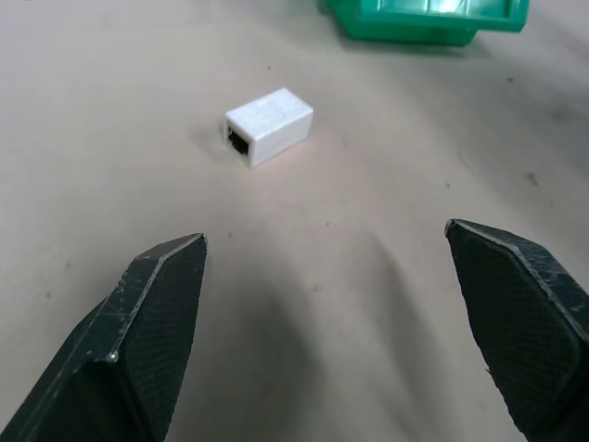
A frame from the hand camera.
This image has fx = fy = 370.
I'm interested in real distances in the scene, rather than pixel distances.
Straight-line distance, the spot at pixel column 391, row 119 to the spot at pixel column 245, row 160: 8.6 cm.
Straight-line distance, the spot at pixel column 362, row 205 to the spot at pixel column 303, row 279: 4.4 cm.
Straight-line distance, the spot at pixel column 186, row 123 to the spot at pixel column 25, row 256: 8.1 cm.
From the lens, the spot at pixel column 245, row 160 is about 15.4 cm away.
The spot at pixel column 186, row 123 appears at a camera distance of 16.2 cm.
